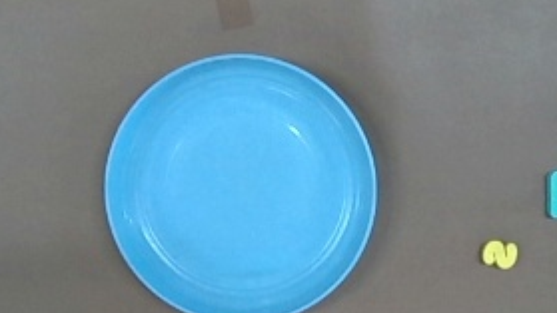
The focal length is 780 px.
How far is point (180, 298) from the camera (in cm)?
57.8
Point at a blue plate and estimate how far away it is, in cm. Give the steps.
Pixel: (242, 176)
Endpoints: (145, 94), (337, 285)
Apparent span = √((337 - 145)² + (285 - 94)²) = 271 px
True span ≈ 19.8 cm
Depth = focal length · true span / apparent span = 780 · 19.8 / 271 = 57.0 cm
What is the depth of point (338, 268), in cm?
57.2
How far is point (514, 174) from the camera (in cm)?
58.0
